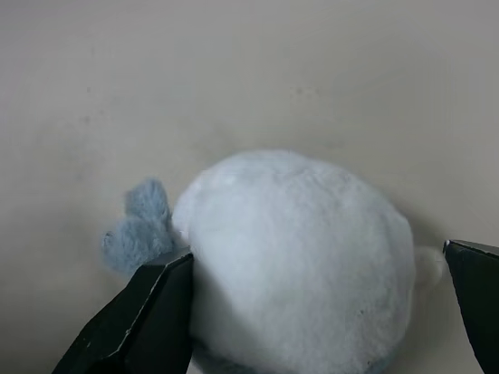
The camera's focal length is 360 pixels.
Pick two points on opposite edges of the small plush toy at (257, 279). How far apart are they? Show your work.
Real span ≈ 6.2 cm
Endpoints: (203, 373), (325, 162)
Span in the image = √((325 − 203)² + (373 − 162)²) = 244 px
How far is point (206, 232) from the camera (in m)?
0.088
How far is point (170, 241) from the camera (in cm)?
10.1
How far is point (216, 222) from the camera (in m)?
0.087
